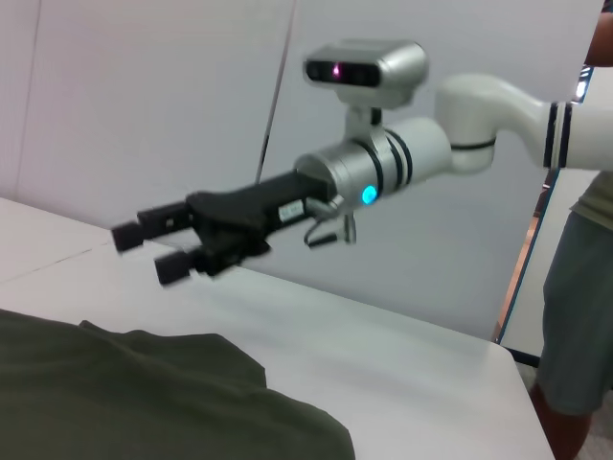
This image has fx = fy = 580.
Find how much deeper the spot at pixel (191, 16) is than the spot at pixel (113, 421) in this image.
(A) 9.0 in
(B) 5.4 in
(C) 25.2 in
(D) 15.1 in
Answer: (D)
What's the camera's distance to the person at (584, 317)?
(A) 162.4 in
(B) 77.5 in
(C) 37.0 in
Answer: (C)
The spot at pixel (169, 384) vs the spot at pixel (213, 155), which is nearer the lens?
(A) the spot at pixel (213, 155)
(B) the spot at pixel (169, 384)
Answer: (B)
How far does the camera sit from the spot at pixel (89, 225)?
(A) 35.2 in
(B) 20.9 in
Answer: (A)
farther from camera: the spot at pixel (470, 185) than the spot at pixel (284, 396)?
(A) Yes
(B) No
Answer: (A)
